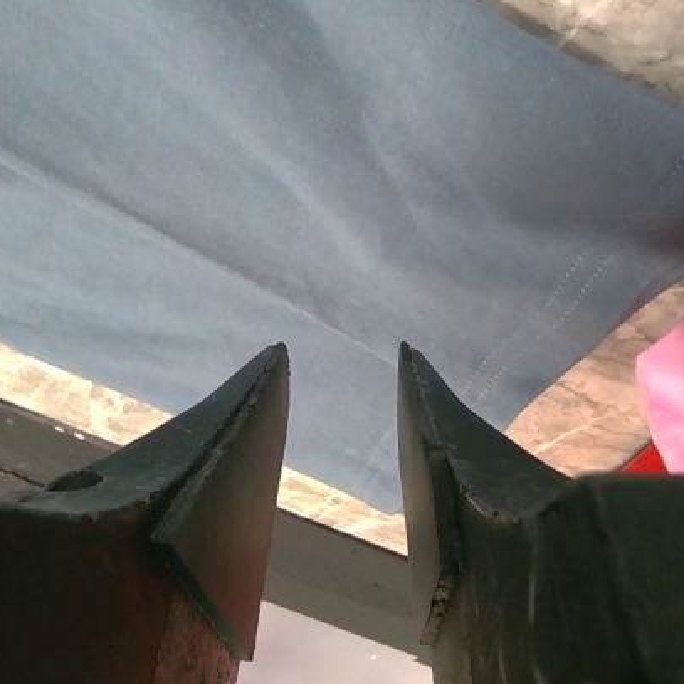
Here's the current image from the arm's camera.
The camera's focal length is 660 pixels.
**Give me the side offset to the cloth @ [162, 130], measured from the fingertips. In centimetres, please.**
5.7 centimetres to the left

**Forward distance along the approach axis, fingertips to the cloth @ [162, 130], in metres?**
0.081 metres

